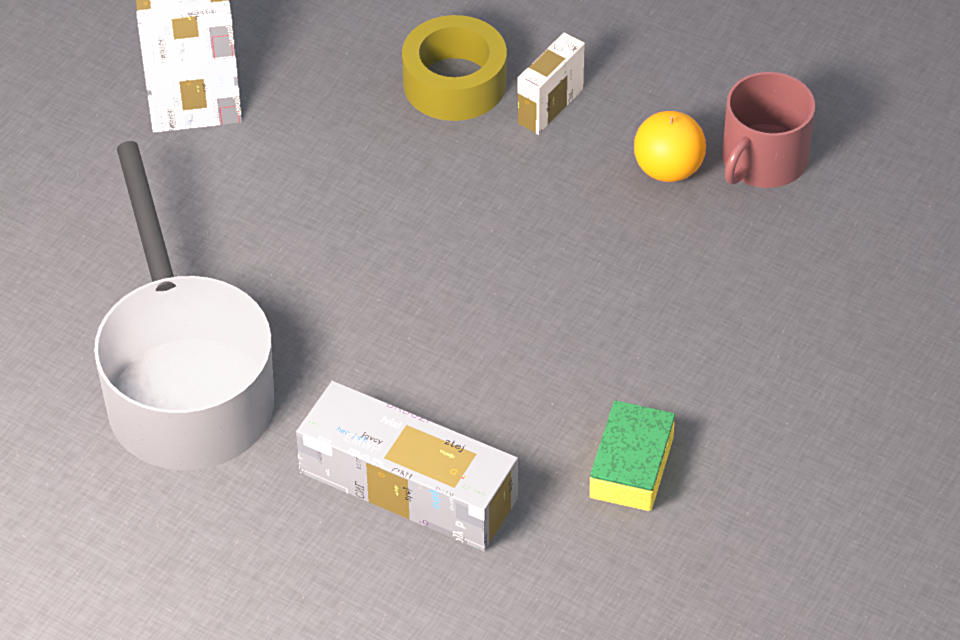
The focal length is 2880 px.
1. How far apart, point to point, are the sponge at pixel (632, 455) and the box at pixel (550, 83) (meters)? Roughly is fine.
0.5 m.
2. The box at pixel (550, 83) is how far from the camera (meters)? Roughly is fine.
3.0 m.
3. Depth to the mug at pixel (767, 130), please. (Unit: meters) Roughly is fine.
3.1 m.
4. Measure how far the surface at (650, 330) and the mug at pixel (767, 130) are from each other. (Unit: meters) Roughly is fine.
0.3 m.
5. How far back from the lens is the sponge at pixel (632, 455) (meters)? Roughly is fine.
2.8 m.
6. Distance, the surface at (767, 184) to the surface at (179, 103) (meters)? Roughly is fine.
0.6 m.
7. How far does the surface at (536, 94) lie from the point of view of this shot (meters)? Roughly is fine.
3.0 m.
